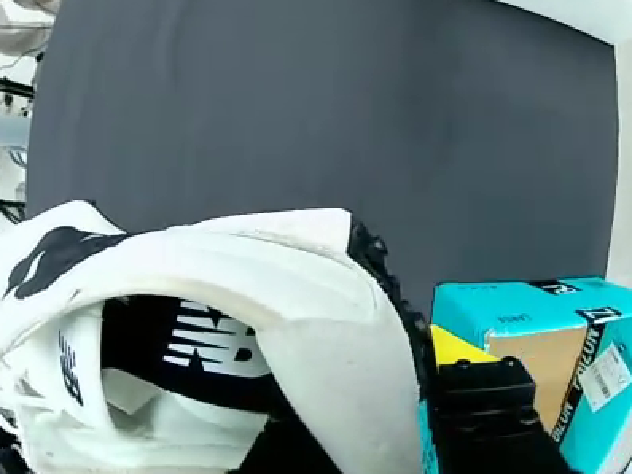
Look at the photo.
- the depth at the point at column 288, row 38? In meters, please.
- 0.359m
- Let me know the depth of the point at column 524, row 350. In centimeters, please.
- 40.8cm
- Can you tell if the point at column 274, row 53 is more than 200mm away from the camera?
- yes
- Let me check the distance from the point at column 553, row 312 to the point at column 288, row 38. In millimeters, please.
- 437mm
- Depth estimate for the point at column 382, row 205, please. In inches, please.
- 15.3in
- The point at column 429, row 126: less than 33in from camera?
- yes
